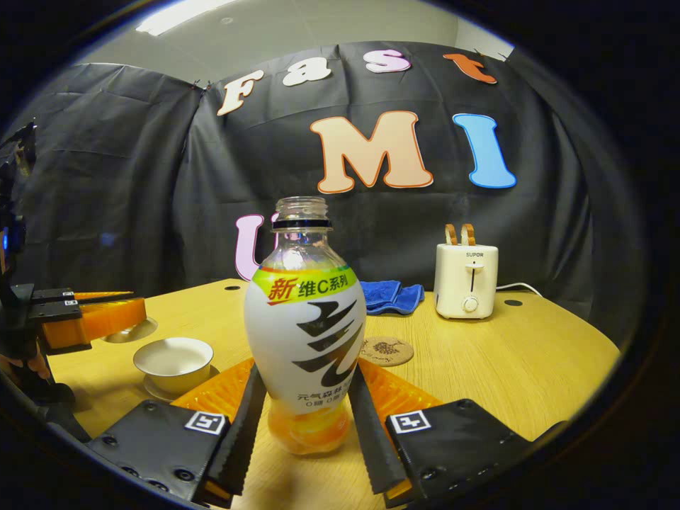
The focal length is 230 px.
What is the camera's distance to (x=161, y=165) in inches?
30.69

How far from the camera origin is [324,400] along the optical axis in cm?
9.7

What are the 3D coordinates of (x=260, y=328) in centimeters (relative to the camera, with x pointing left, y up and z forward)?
(3.3, -3.5, 8.7)

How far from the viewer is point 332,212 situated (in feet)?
2.532

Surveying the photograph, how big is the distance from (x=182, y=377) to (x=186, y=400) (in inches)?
4.71

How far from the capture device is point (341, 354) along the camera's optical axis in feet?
0.304

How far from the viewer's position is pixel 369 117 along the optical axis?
2.214 feet

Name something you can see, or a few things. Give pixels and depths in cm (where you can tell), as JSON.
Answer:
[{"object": "water bottle", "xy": [306, 333]}, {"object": "white toaster", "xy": [467, 280], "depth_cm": 41.0}, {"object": "open teacup", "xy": [174, 361]}, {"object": "table", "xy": [513, 355]}, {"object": "round coaster", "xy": [387, 350], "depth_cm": 31.5}]

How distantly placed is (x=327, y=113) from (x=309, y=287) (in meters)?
0.878

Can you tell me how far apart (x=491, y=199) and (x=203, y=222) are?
1205 mm

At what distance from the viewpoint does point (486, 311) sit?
39.2 cm

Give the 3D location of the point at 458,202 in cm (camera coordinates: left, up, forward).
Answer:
(-40.5, 20.0, 67.5)

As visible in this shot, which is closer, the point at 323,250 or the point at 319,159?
the point at 323,250

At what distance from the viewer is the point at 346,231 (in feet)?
2.546

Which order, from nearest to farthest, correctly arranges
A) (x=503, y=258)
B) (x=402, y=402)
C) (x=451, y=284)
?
(x=402, y=402)
(x=451, y=284)
(x=503, y=258)

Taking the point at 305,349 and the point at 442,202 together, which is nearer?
the point at 305,349

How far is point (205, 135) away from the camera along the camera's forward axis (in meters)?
0.897
